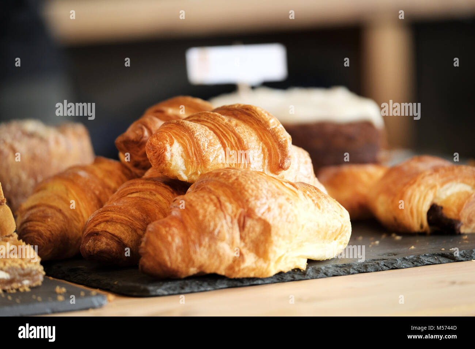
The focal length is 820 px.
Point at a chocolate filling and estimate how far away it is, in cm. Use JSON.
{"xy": [442, 221], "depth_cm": 66.8}
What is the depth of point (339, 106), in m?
0.86
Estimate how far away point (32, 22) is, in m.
1.17
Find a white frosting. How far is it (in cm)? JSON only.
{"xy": [308, 105], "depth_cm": 84.8}
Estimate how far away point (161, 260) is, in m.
0.53
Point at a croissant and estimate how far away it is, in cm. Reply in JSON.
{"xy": [244, 227], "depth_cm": 54.0}
